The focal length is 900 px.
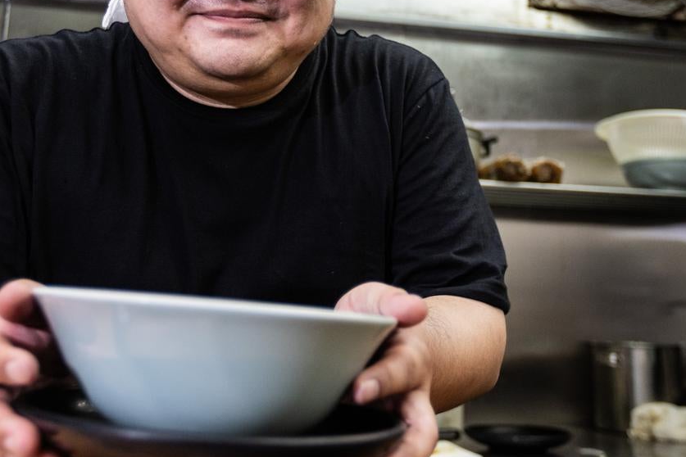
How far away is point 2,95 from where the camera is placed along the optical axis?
1.05m

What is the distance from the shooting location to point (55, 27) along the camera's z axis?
2.47 metres

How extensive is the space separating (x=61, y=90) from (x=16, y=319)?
0.62 m

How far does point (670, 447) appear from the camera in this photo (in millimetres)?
2378

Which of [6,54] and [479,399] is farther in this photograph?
[479,399]

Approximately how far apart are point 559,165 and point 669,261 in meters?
0.63

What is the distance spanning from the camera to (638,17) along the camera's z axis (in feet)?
9.32

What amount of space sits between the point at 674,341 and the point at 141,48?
2.19 metres

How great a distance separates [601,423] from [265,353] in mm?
2334

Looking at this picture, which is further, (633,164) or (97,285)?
(633,164)

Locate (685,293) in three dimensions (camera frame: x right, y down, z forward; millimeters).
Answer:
(1066, 199, 2868)

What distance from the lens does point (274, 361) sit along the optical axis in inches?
19.8

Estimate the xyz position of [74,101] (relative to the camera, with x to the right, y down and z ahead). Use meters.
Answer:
(-0.34, -0.16, 1.11)

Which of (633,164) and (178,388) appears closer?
(178,388)

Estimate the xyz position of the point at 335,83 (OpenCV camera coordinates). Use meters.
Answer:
(-0.01, -0.20, 1.20)

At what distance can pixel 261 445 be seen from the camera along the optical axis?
47 centimetres

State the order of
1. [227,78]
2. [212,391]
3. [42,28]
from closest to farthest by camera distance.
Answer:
[212,391]
[227,78]
[42,28]

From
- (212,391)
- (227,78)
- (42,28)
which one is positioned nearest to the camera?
(212,391)

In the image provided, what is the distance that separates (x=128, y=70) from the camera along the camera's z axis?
3.76 ft

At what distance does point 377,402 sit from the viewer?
0.65 metres

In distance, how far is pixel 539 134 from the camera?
2827 millimetres

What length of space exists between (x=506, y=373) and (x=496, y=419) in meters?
0.14

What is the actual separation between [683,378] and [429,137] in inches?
75.7
